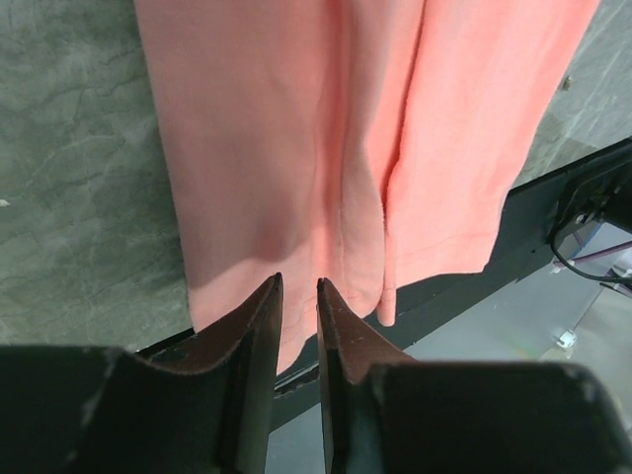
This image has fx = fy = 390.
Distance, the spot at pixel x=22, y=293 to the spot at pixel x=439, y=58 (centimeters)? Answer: 18.4 cm
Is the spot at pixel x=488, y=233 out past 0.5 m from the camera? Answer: No
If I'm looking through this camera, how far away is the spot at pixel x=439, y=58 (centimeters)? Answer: 16.8 cm
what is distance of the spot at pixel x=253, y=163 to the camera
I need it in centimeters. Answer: 14.7 cm
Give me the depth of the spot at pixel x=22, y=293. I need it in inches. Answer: 4.9 in
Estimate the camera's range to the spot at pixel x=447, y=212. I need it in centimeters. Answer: 23.7 cm
